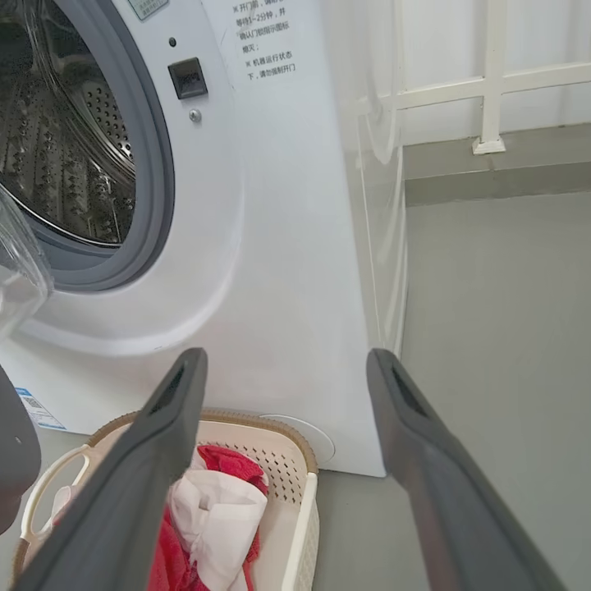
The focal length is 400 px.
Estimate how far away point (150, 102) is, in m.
0.295
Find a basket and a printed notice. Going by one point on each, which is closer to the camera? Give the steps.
Basket: pixel (261, 437), depth ≈ 45.9 cm
Printed notice: pixel (264, 34), depth ≈ 22.9 cm
Compare the depths: 22.9 < 45.9
Closer to the camera: printed notice
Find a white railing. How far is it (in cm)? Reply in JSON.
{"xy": [553, 79], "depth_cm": 90.3}
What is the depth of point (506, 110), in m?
1.060
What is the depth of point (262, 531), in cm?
46.9
